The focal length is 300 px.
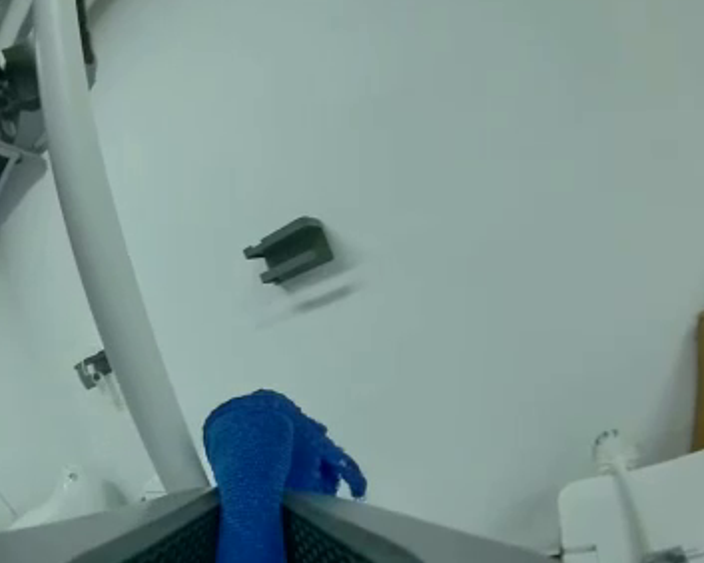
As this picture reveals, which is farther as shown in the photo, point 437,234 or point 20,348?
point 20,348

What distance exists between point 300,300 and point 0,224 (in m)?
2.51

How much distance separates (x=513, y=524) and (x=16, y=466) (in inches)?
108.15

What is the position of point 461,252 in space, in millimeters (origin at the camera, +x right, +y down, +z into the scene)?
(227, -62, 651)

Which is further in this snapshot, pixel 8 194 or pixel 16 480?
pixel 8 194

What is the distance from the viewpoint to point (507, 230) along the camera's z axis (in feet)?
2.04

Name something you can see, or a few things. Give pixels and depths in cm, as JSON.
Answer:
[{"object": "blue cloth", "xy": [252, 512], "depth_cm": 7.4}]

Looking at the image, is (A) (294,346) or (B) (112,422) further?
(B) (112,422)

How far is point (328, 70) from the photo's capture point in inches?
26.97

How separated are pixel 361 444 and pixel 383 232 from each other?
0.54 metres

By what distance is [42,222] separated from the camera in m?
1.12

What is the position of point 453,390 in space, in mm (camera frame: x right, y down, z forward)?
(243, 238, 680)

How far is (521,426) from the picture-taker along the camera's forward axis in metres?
0.64

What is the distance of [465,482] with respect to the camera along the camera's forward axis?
683 millimetres

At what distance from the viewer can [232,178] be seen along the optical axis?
77.8 cm

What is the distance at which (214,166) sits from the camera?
79.1cm

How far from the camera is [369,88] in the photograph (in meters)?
0.67

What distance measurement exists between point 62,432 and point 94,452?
0.37 meters
